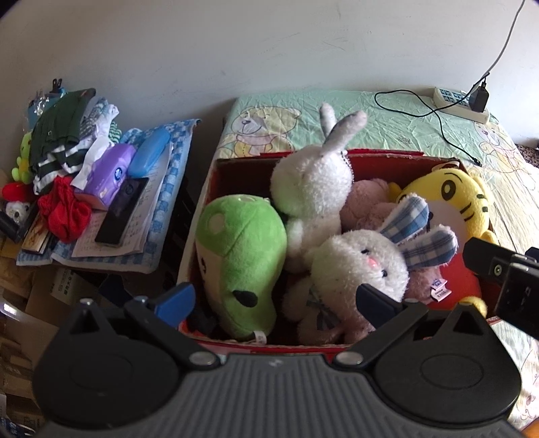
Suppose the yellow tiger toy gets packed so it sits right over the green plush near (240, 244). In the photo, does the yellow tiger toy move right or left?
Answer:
Left.
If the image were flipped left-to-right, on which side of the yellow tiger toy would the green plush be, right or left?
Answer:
Right.
